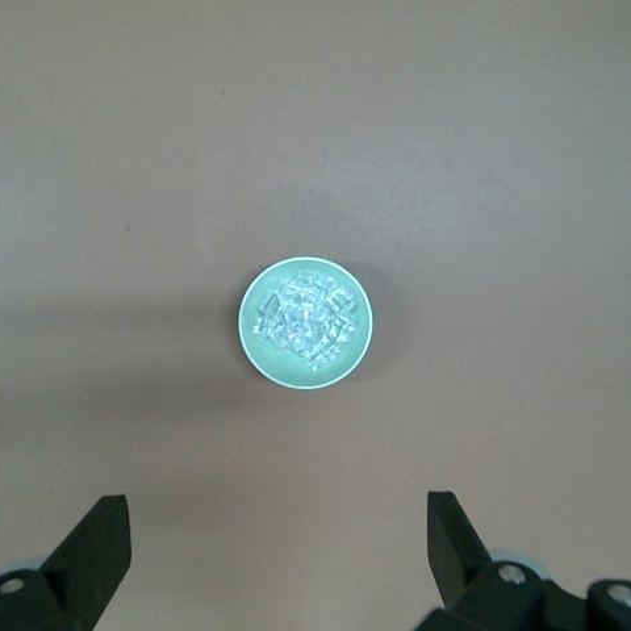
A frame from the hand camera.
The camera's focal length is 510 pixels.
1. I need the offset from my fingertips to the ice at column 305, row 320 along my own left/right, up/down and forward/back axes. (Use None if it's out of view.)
Right: 0.008 m, up: 0.013 m and forward: 0.380 m
